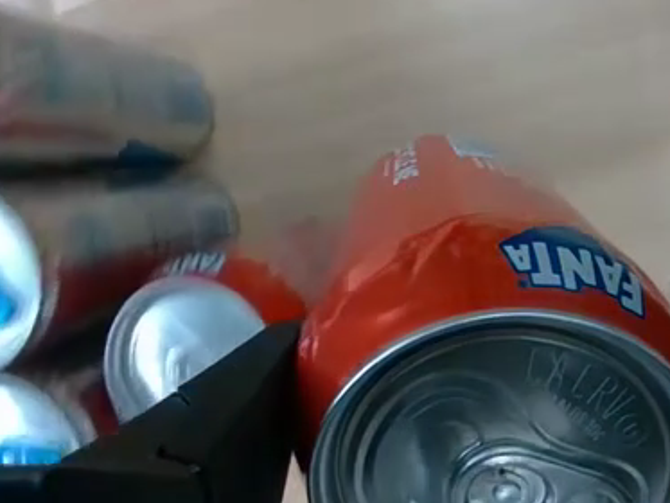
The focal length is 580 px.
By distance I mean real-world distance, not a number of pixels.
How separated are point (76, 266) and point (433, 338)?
0.137 m

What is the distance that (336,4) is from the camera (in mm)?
266

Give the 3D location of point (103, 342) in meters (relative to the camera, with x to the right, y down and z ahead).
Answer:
(-0.073, 0.029, 0.192)

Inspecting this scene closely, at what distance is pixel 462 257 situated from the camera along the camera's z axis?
75 mm

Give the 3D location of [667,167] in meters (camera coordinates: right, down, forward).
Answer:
(0.143, -0.036, 0.239)

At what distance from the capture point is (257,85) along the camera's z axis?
0.280 metres

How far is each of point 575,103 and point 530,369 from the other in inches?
8.24

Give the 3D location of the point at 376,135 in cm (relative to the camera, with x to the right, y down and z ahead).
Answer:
(2.0, -5.4, 27.0)

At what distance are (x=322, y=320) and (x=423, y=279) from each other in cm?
1.8

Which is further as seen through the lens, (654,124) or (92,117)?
(654,124)

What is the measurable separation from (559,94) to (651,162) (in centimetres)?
4.9

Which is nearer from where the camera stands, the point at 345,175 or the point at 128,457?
the point at 128,457

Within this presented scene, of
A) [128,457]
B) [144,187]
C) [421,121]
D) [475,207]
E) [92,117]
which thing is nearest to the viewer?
[128,457]

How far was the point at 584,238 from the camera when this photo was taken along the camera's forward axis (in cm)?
7.9

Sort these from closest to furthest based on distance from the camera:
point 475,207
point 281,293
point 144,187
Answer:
point 475,207
point 281,293
point 144,187

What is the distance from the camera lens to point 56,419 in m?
0.172

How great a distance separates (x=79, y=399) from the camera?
0.177 m

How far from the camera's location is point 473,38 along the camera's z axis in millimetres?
253

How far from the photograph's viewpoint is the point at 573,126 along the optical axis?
24.7cm

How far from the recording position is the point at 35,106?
174 millimetres

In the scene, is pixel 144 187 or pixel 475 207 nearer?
pixel 475 207

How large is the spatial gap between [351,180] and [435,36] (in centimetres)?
7.5
